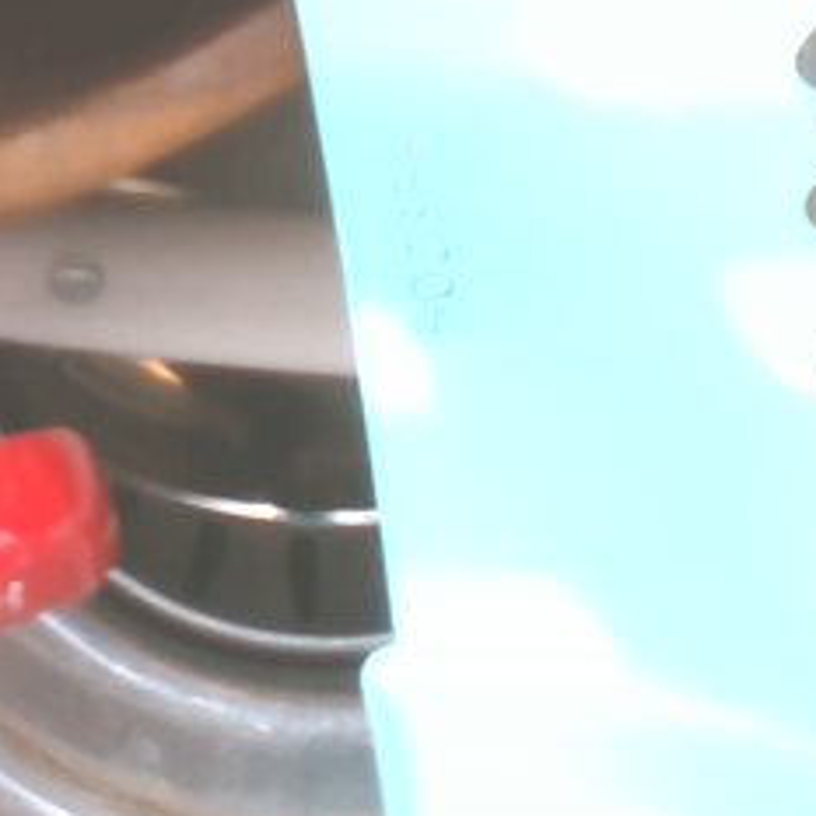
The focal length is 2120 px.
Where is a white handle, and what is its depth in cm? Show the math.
Pixel: (197, 288)
Endpoints: (111, 351), (124, 212)
Size in pixels = √((124 - 111)² + (351 - 212)²) = 140 px
Physical size ≈ 1.4 cm
Distance = focal length · physical size / size in pixels = 2120 · 1.4 / 140 = 21.2 cm
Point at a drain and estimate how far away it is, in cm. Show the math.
Pixel: (236, 467)
Endpoints: (158, 620), (184, 366)
Size in pixels = √((184 - 158)² + (620 - 366)²) = 255 px
Physical size ≈ 2.6 cm
Distance = focal length · physical size / size in pixels = 2120 · 2.6 / 255 = 21.6 cm
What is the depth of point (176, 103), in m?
0.16
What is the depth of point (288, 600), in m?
0.21
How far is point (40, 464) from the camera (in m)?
0.16
